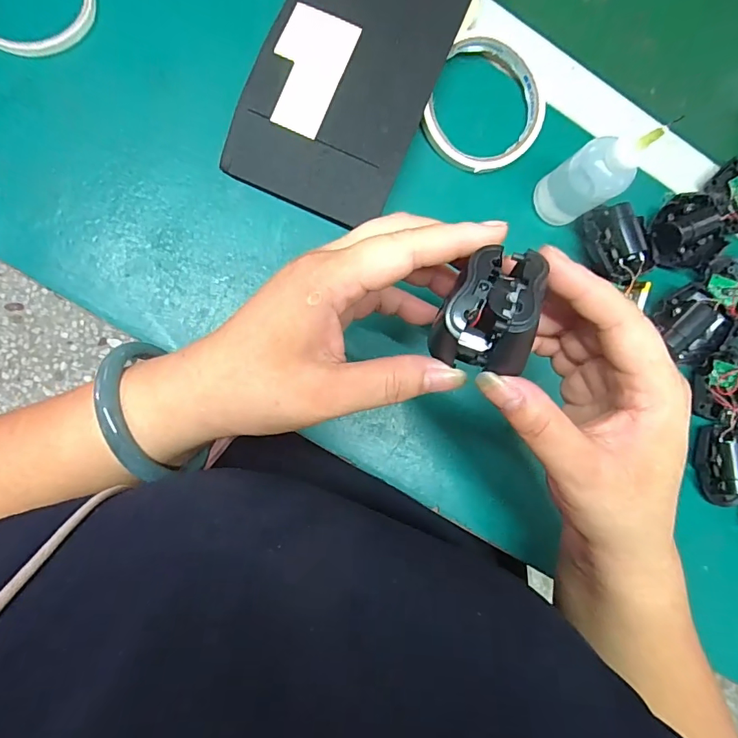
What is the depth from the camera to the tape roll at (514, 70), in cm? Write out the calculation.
Edges: (513, 49), (460, 168)
Physical size parallel to the image plane ≈ 9.2 cm
Apparent size = √((513 - 460)² + (168 - 49)²) = 130 px
Focal length ≈ 470 px
Depth = focal length × physical size / apparent size = 470 × 9.2 / 130 = 33.3 cm
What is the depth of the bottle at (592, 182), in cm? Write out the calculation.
Edges: (543, 221), (666, 126)
Physical size parallel to the image plane ≈ 10.0 cm
Apparent size = √((666 - 543)² + (221 - 126)²) = 155 px
Depth = focal length × physical size / apparent size = 470 × 10.0 / 155 = 30.3 cm
